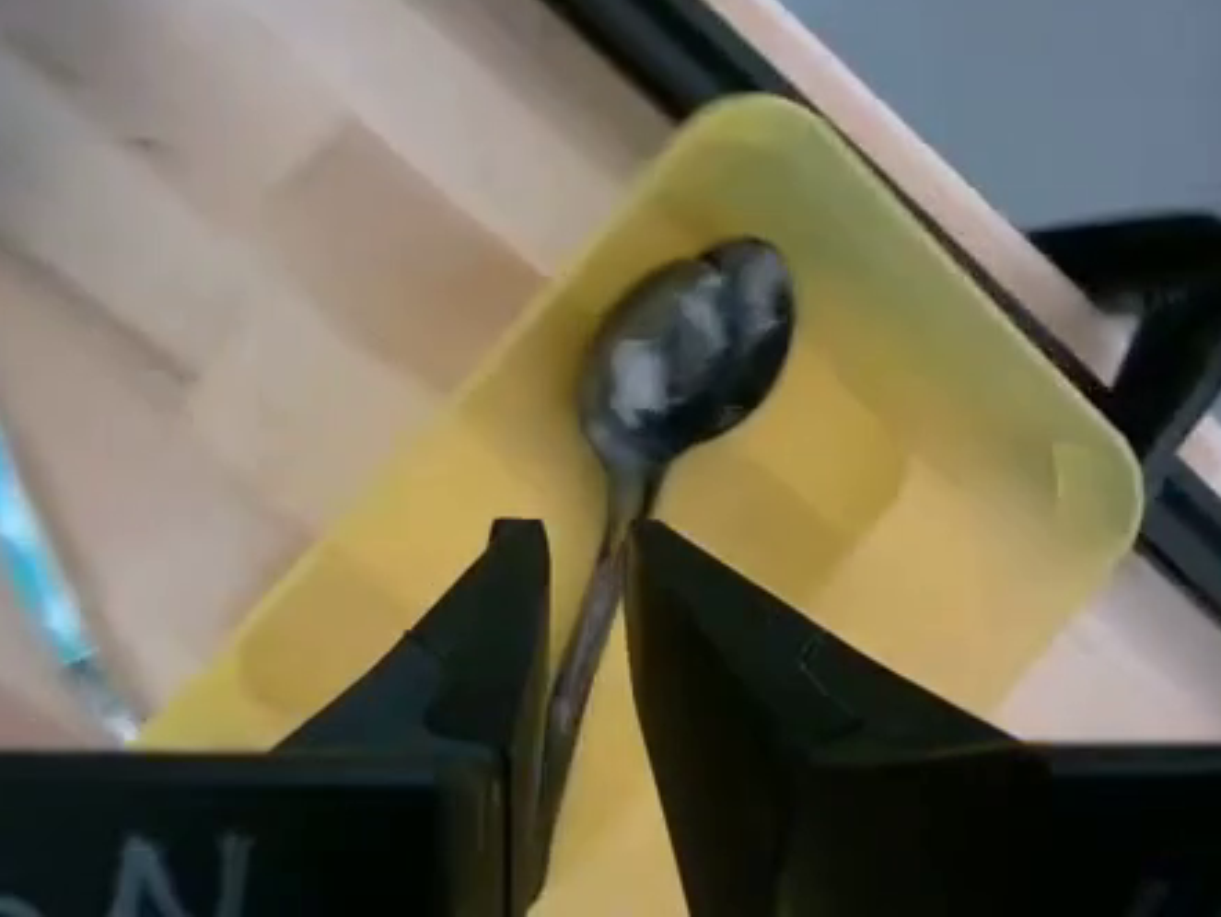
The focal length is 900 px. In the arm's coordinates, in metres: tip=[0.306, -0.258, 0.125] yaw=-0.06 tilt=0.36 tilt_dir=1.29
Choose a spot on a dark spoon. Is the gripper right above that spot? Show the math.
Dark spoon: at (667, 377)
Spot straight below the gripper: (519, 479)
Error right in the picture ~ 0.033 m
Error up in the picture ~ 0.026 m
Picture right, in the arm's axes = (cos(yaw), sin(yaw)) = (cos(-0.06), sin(-0.06)) = (0.998, -0.060)
Picture up, in the arm's axes = (-sin(yaw), cos(yaw)) = (0.060, 0.998)
Move = error right * picture right + error up * picture up = 0.033 * (0.998, -0.060) + 0.026 * (0.060, 0.998) = (0.034, 0.024) m
New position = tip + move = (0.306, -0.258) + (0.034, 0.024) = (0.340, -0.234) m
Length of the move = sqrt(0.034**2 + 0.024**2) = 0.042 m
Lined up (within 0.02 m)? 0.042 >= 0.02, so no
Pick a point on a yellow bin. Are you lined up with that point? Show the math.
Yellow bin: at (885, 520)
Spot straight below the gripper: (519, 479)
Error right in the picture ~ 0.101 m
Error up in the picture ~ -0.013 m
Picture right, in the arm's axes = (cos(yaw), sin(yaw)) = (cos(-0.06), sin(-0.06)) = (0.998, -0.060)
Picture up, in the arm's axes = (-sin(yaw), cos(yaw)) = (0.060, 0.998)
Move = error right * picture right + error up * picture up = 0.101 * (0.998, -0.060) + (-0.013) * (0.060, 0.998) = (0.100, -0.019) m
New position = tip + move = (0.306, -0.258) + (0.100, -0.019) = (0.406, -0.277) m
Length of the move = sqrt(0.100**2 + (-0.019)**2) = 0.102 m
Lined up (within 0.02 m)? 0.102 >= 0.02, so no
